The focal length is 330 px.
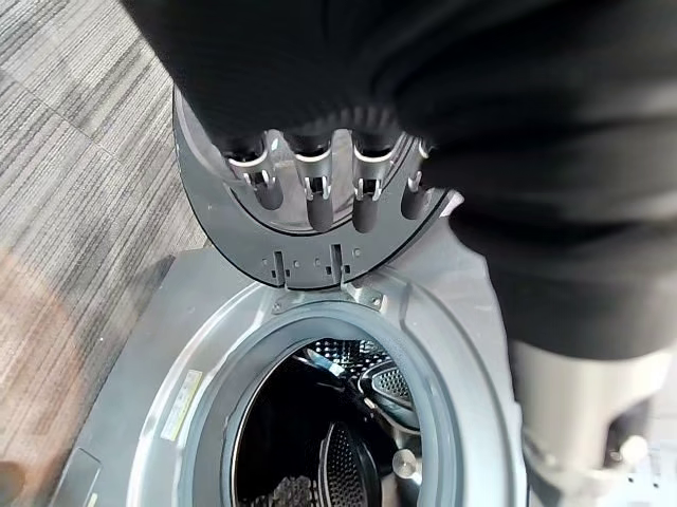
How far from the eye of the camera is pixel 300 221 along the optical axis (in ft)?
1.370

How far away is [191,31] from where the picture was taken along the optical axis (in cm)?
5.5

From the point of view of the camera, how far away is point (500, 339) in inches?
12.00

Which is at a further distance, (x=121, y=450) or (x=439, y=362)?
(x=121, y=450)

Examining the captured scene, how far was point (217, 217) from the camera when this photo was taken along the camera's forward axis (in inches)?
19.42

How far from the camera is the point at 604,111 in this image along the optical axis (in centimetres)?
4.3

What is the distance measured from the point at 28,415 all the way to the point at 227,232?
0.399 metres

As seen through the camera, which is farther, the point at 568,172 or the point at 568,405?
the point at 568,405

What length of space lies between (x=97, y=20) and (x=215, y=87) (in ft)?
2.487

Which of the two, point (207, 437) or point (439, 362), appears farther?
point (207, 437)

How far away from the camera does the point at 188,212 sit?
2.353ft

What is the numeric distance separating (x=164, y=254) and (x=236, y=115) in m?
0.681

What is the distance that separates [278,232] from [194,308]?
195 millimetres

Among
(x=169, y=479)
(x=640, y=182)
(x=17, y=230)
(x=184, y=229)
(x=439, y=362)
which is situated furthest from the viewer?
(x=184, y=229)

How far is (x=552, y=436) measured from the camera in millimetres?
76

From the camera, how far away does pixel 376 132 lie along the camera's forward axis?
3.14 inches

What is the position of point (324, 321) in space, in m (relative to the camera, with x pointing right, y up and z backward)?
(-0.027, -0.062, -0.429)

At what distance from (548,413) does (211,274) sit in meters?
0.535

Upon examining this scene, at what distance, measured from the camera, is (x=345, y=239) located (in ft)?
1.260

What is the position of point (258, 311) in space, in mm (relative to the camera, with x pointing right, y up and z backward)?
(-122, -52, -465)

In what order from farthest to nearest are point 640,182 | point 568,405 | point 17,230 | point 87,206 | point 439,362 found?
point 87,206, point 17,230, point 439,362, point 568,405, point 640,182

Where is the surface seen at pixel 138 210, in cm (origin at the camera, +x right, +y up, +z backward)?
(-39.0, 12.0, -62.4)

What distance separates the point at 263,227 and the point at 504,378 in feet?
1.096
